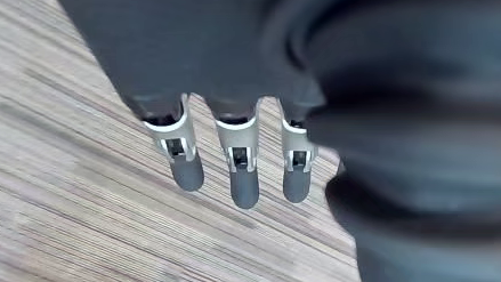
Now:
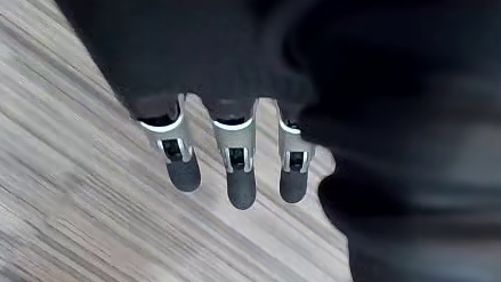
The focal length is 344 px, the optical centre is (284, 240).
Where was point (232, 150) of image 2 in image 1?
on the gripper
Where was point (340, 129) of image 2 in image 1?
on the gripper
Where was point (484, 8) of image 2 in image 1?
on the gripper
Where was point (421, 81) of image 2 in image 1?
on the gripper
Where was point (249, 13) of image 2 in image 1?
on the gripper
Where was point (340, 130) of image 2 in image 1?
on the gripper
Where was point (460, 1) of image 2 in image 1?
on the gripper
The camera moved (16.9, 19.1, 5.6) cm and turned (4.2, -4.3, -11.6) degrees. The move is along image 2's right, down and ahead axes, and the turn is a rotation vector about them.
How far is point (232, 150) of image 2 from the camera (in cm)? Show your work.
In image 1: it moves with the camera, so can't triangulate
Depth: about 16.8 cm
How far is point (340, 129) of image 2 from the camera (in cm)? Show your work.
In image 1: it moves with the camera, so can't triangulate
Depth: about 6.8 cm
